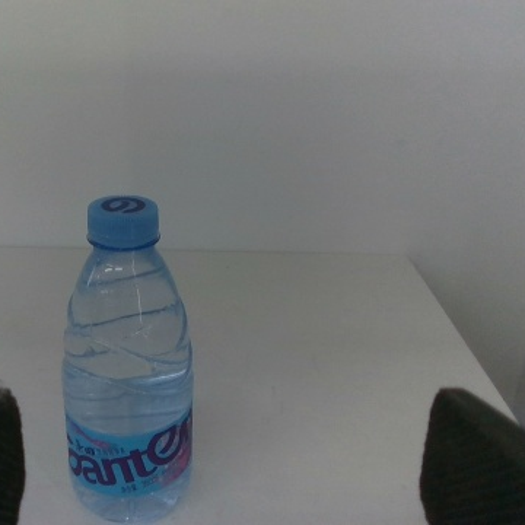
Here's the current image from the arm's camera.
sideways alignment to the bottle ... 3.7 centimeters left
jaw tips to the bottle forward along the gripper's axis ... 17.7 centimeters
